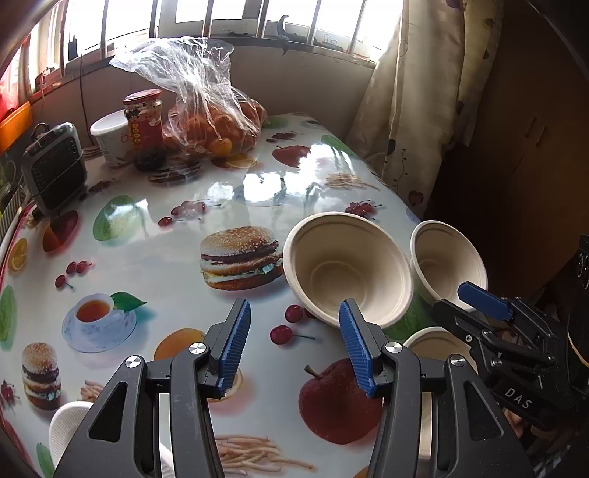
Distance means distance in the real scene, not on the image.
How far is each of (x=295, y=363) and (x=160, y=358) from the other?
4.87 inches

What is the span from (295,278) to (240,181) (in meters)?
0.21

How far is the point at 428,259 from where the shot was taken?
27.4 centimetres

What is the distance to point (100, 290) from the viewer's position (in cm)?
17.9

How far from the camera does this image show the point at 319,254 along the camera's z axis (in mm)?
241

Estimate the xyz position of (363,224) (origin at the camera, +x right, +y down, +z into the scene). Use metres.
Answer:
(0.078, -0.025, 0.239)

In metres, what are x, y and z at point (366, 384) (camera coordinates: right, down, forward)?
(0.026, 0.049, 0.066)

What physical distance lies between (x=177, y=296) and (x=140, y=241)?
0.09 m

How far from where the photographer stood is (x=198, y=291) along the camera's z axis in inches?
8.24

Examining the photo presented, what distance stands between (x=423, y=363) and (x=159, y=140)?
419mm

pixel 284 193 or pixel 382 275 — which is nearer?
pixel 382 275

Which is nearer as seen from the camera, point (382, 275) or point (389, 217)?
point (382, 275)

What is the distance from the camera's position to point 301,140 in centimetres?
44.5

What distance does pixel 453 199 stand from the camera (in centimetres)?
78.1

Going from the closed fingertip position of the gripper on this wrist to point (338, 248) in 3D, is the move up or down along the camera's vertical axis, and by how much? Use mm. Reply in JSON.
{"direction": "up", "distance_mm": 32}

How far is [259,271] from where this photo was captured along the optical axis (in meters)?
0.24

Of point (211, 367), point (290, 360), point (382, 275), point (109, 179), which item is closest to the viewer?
point (211, 367)

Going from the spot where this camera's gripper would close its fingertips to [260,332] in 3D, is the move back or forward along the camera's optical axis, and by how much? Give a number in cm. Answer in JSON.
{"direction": "forward", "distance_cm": 6.6}

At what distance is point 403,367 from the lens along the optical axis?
63mm

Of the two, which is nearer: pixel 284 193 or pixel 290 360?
pixel 290 360

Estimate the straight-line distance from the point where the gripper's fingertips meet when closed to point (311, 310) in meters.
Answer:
0.04

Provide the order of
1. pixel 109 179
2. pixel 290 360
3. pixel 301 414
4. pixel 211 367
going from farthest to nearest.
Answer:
pixel 109 179, pixel 290 360, pixel 301 414, pixel 211 367

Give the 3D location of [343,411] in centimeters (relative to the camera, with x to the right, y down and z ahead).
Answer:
(4.5, 14.7, 15.9)

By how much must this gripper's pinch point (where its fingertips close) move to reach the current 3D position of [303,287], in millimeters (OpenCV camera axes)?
(11, 5, 89)

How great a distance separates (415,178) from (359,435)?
550 millimetres

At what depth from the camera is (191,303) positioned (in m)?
0.20

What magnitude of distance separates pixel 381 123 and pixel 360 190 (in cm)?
40.0
